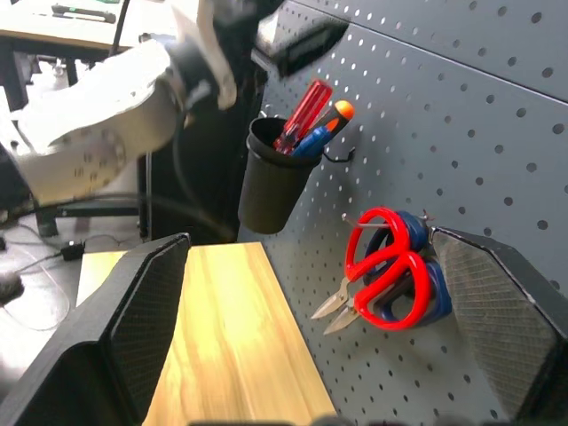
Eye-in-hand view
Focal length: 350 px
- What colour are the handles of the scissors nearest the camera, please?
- The handles of the nearest scissors are red.
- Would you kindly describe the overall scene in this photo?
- The photo shows a workspace with a pegboard beside a light wooden surface. Scissors and a holder of hand tools hang on the board, and a blurry robotic arm is visible at the upper left. Dark gripper fingers frame the lower left and right of the view.
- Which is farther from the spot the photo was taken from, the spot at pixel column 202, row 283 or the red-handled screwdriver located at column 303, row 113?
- The spot at pixel column 202, row 283
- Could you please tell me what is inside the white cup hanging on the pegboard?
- The cup on the pegboard is actually black, and it holds a few tools with colourful handles.
